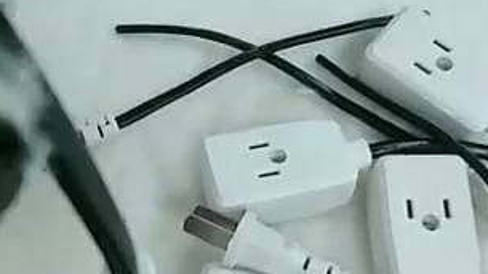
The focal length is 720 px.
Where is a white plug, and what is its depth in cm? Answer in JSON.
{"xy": [293, 170], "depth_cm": 24.1}
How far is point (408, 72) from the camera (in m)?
0.255
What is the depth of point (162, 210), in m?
0.259
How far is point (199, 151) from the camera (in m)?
0.267
